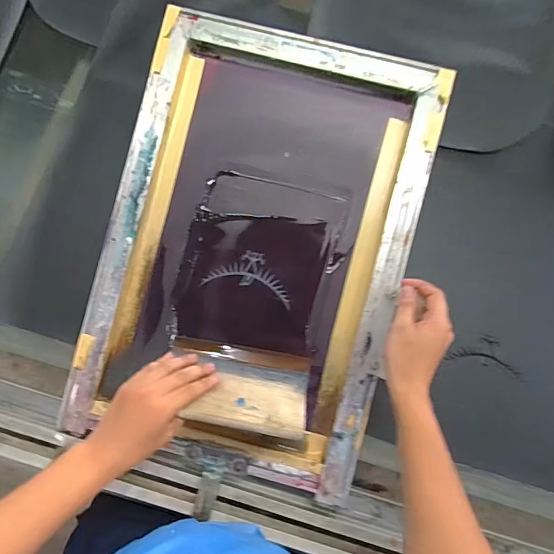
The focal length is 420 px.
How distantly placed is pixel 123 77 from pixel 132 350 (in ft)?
1.488

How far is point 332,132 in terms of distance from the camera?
0.600 m

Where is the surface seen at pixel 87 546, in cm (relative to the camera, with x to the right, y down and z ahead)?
(-24.0, 34.1, 50.6)

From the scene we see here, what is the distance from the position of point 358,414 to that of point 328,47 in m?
0.489

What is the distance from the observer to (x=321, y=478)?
54.7 centimetres

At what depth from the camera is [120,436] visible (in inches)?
17.20

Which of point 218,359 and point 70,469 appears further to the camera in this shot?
point 218,359

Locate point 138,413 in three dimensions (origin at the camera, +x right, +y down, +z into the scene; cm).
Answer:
(-15.0, 14.7, 44.2)

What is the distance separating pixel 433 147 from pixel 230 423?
17.13 inches

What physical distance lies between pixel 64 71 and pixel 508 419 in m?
0.920

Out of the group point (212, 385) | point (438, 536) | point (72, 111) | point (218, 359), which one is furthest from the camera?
point (72, 111)

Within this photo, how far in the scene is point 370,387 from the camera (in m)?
0.558

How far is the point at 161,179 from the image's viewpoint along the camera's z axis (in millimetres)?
592

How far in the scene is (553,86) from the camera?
732mm

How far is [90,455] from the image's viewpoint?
43.1cm

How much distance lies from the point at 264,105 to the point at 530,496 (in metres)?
0.656

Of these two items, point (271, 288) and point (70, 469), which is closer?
point (70, 469)

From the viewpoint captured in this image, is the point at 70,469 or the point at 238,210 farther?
the point at 238,210

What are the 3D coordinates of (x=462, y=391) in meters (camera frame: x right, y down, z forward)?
(0.284, 0.177, 0.663)

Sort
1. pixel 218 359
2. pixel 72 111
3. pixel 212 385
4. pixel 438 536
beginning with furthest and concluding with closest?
1. pixel 72 111
2. pixel 218 359
3. pixel 212 385
4. pixel 438 536

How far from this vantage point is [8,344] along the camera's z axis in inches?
23.64

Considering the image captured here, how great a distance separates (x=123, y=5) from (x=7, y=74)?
0.737ft

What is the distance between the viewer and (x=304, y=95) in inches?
23.47
